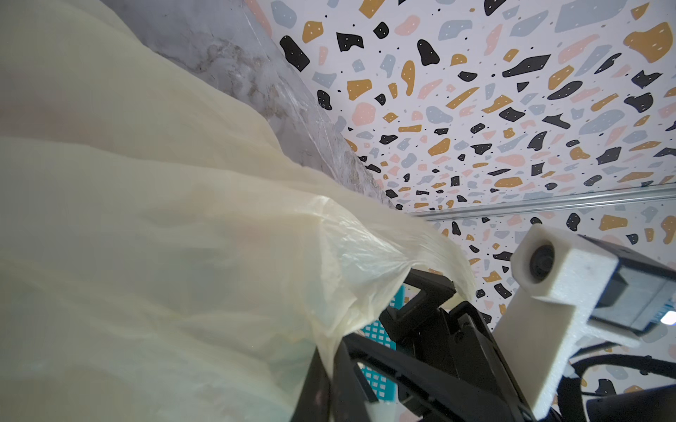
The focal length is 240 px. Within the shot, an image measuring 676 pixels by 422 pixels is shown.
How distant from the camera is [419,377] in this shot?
3.97 inches

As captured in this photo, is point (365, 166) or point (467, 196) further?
point (467, 196)

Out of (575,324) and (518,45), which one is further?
(518,45)

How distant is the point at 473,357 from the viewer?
13.4 centimetres

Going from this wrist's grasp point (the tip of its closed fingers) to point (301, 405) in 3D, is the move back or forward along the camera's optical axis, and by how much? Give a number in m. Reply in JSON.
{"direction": "back", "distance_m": 0.031}

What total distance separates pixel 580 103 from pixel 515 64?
6.35 inches

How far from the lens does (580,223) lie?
26.30 inches

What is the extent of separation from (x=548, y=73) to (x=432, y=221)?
53.4 cm

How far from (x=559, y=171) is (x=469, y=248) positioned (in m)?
0.305

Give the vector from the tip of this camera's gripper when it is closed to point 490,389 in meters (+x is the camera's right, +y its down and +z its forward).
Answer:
(0.076, 0.025, 0.019)

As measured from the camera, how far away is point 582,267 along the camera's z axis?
104 millimetres

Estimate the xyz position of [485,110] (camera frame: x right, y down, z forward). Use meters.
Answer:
(0.299, -0.204, 0.466)

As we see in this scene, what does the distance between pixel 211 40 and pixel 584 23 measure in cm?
49.2

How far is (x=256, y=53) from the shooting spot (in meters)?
0.339

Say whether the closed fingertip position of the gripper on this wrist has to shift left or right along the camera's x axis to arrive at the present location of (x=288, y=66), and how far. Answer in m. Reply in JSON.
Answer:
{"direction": "left", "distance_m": 0.076}

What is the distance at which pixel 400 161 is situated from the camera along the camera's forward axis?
638 millimetres

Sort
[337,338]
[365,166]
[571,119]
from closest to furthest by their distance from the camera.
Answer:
[337,338], [571,119], [365,166]

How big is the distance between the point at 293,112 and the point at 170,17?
7.32 inches

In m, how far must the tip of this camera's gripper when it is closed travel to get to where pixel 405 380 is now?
0.038

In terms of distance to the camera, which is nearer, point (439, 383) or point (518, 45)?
point (439, 383)

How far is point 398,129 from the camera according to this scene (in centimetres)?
53.8

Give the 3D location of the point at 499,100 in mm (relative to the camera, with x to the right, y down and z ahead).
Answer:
(309, -211, 441)

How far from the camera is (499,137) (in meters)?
0.522

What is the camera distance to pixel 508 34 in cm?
34.6

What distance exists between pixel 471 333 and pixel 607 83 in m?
0.522

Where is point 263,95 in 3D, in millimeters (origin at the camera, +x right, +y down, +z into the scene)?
(-103, -173, 346)

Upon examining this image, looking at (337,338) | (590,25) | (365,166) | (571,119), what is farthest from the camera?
(365,166)
